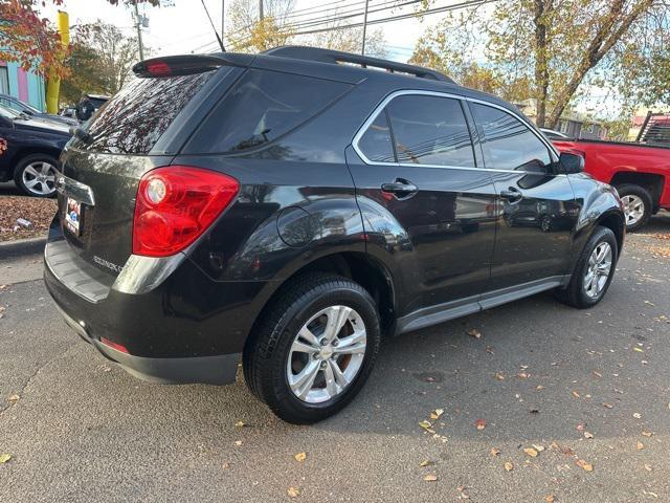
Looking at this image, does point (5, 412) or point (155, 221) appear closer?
point (155, 221)

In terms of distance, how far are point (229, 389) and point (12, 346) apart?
1.55 meters

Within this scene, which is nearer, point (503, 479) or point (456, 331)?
point (503, 479)

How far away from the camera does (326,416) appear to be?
2688mm

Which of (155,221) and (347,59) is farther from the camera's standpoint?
(347,59)

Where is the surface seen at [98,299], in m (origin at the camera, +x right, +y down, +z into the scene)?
(-1.04, 0.21, 2.24)

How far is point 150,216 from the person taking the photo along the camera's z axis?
210 centimetres

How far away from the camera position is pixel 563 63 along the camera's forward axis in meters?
11.7

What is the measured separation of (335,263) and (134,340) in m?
1.10

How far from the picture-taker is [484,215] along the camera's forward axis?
10.7 ft

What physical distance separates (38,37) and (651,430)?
647 cm

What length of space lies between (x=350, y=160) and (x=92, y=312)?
1412 millimetres

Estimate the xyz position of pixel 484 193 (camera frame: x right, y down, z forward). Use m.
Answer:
(0.96, -0.37, 3.25)

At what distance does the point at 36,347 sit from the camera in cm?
330

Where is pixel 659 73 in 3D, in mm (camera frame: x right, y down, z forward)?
(7382, -4043, 11562)

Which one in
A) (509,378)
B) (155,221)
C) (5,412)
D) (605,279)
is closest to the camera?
(155,221)

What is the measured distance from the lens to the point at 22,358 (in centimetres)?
315

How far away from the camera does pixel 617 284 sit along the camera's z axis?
5.46m

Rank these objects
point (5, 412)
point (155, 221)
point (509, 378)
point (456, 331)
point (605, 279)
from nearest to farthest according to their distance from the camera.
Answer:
point (155, 221)
point (5, 412)
point (509, 378)
point (456, 331)
point (605, 279)

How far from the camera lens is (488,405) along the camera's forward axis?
2.92 m

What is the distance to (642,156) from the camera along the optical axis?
8219 millimetres

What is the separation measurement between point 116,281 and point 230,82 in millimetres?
1016

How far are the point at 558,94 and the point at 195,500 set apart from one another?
41.6ft
